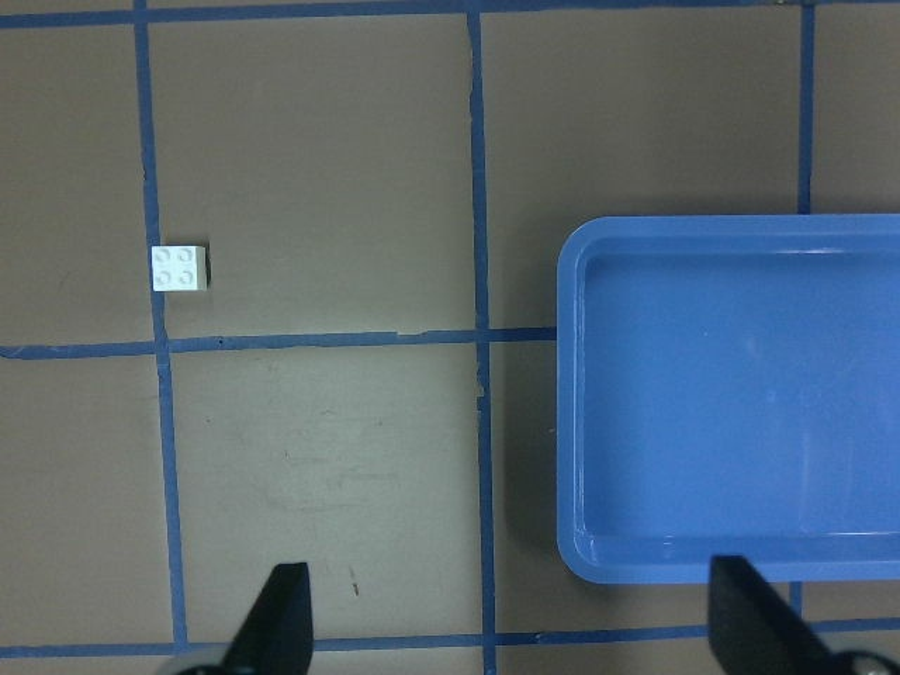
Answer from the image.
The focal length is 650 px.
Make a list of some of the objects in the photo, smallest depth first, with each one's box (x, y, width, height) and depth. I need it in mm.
white toy brick: [152, 246, 55, 45]; 471 mm
blue plastic tray: [558, 215, 342, 369]; 493 mm

